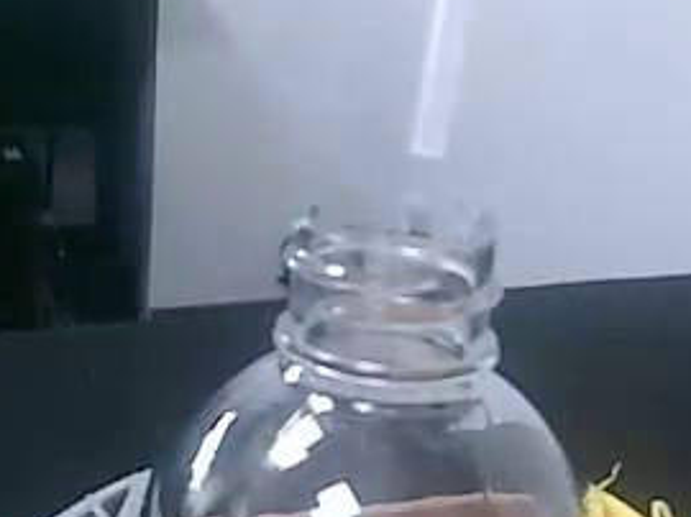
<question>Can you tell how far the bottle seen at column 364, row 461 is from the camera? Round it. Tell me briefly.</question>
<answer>Estimated at 0.1 m.</answer>
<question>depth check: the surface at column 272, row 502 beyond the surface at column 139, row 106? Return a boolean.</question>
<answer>False</answer>
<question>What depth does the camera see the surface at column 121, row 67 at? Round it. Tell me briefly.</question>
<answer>I'd estimate 1.5 m.</answer>
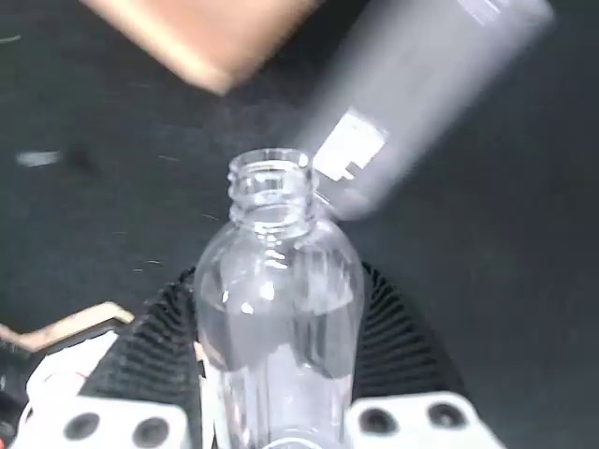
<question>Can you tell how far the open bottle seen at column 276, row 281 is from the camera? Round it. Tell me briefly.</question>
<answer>Estimated at 0.1 m.</answer>
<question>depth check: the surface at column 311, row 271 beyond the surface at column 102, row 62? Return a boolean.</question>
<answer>False</answer>
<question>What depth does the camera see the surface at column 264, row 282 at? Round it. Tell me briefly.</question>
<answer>I'd estimate 0.1 m.</answer>
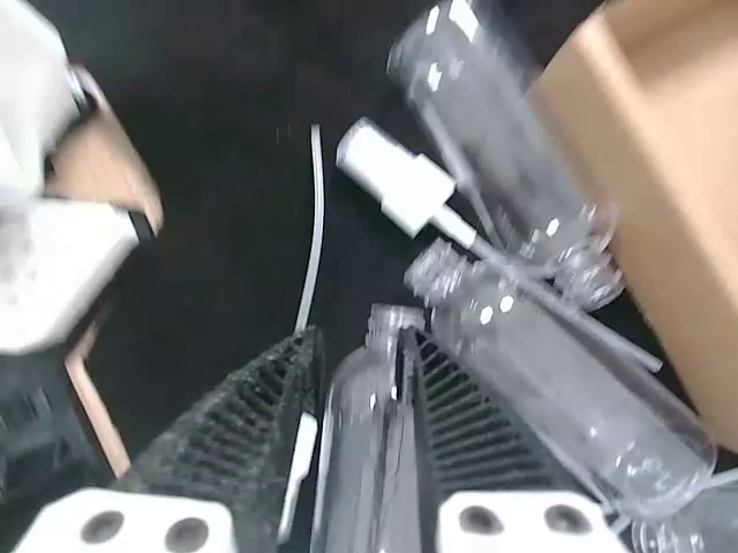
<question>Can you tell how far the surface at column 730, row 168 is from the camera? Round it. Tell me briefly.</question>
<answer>Estimated at 0.2 m.</answer>
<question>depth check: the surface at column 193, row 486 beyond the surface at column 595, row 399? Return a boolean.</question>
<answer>False</answer>
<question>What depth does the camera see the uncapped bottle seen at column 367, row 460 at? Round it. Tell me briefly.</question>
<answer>I'd estimate 0.2 m.</answer>
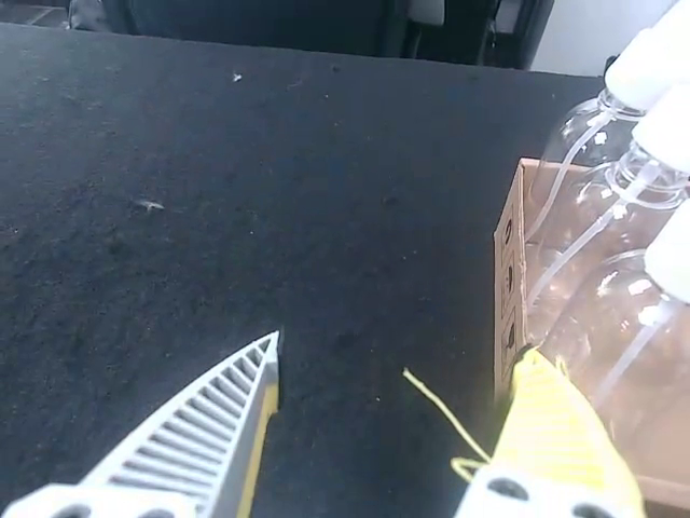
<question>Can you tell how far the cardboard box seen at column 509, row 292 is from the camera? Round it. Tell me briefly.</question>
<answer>Estimated at 0.2 m.</answer>
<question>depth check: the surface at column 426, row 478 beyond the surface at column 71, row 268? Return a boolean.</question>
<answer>False</answer>
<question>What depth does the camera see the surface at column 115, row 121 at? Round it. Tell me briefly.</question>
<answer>I'd estimate 0.3 m.</answer>
